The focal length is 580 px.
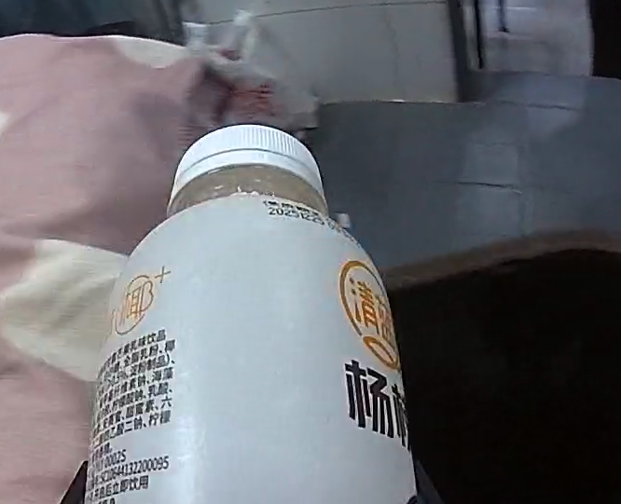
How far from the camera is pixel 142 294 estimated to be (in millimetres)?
102

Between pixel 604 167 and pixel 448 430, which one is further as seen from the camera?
pixel 604 167

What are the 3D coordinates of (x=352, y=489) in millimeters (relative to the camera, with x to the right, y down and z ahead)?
(7, 35, 80)

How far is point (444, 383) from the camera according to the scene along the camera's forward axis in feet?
0.952

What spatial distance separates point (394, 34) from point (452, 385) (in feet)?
3.777

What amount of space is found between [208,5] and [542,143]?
2.815 ft

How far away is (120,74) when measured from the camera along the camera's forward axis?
36.8cm

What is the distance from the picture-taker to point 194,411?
0.083 m

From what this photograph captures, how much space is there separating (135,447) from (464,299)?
19.1 centimetres

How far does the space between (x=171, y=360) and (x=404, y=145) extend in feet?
4.212

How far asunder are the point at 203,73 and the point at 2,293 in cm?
29.5

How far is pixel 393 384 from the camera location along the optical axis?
101 millimetres

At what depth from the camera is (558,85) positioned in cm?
140.2

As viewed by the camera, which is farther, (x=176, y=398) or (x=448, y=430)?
(x=448, y=430)

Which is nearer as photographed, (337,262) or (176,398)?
(176,398)

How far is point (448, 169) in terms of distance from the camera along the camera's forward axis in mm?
1244

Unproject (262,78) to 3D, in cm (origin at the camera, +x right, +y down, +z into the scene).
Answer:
(-10.0, -38.9, 124.0)

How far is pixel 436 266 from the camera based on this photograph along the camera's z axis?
24.3cm

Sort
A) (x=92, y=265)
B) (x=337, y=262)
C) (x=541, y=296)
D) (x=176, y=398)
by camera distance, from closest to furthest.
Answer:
(x=176, y=398), (x=337, y=262), (x=92, y=265), (x=541, y=296)

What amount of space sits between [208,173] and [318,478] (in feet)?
0.255

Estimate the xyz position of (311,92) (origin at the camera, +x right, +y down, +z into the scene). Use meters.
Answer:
(0.009, -0.416, 1.457)

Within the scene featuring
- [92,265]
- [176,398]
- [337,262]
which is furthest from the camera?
[92,265]

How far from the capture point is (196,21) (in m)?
1.357
